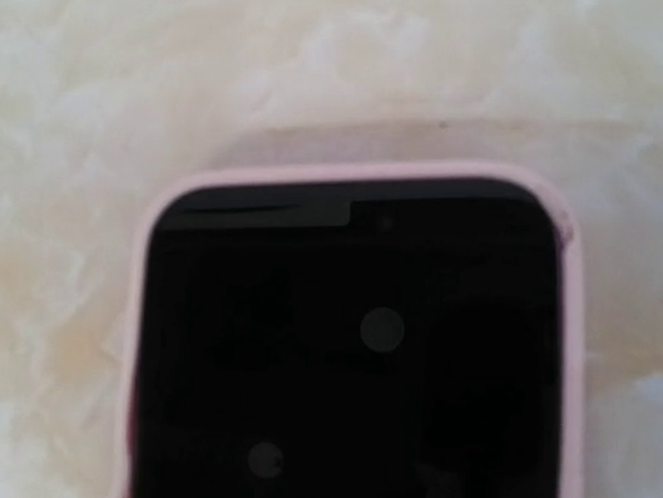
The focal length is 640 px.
camera range to the spot at column 580, row 482 (mm) ... 100
the spot at column 345, row 341-the spot at column 157, row 138 closer to camera ... spot at column 345, row 341
depth reading for the spot at column 365, row 296 (mm) ... 101
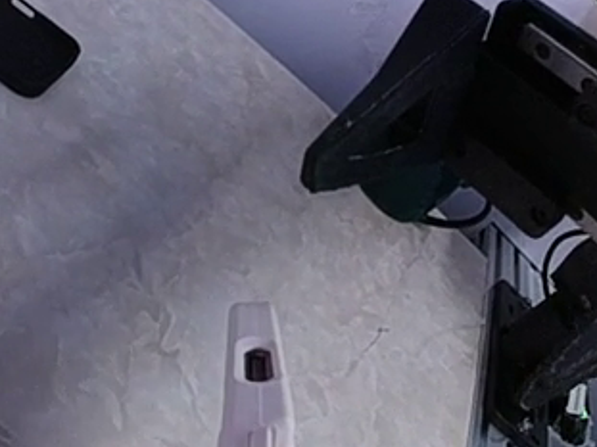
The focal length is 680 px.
camera range to the spot at column 471, row 41 (mm) ... 205
the spot at column 187, row 114-the spot at column 22, row 286 closer to camera ... spot at column 22, row 286
depth reading for the spot at column 71, row 188 (mm) ... 354
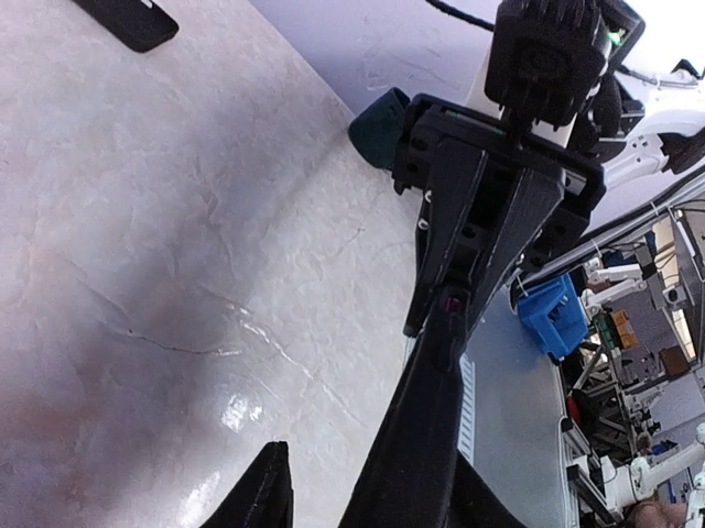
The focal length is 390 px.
camera range to the spot at column 489, row 166 (mm) ... 154
the spot at column 335, row 458-the spot at column 541, row 510 closer to camera ... spot at column 335, row 458
depth reading for the spot at column 314, row 155 (mm) ... 406
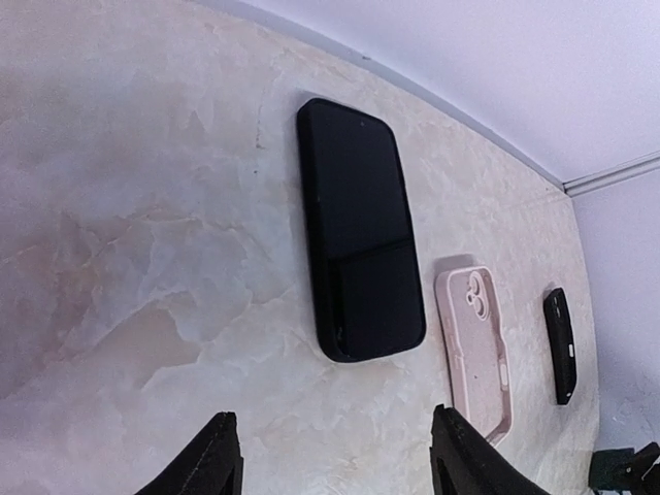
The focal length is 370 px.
camera range to the spot at column 83, row 417 (mm) ... 104
the spot at column 552, row 186-the spot at column 374, row 66 closer to camera ... spot at column 374, row 66
depth reading for the spot at column 284, row 145 (mm) ... 195
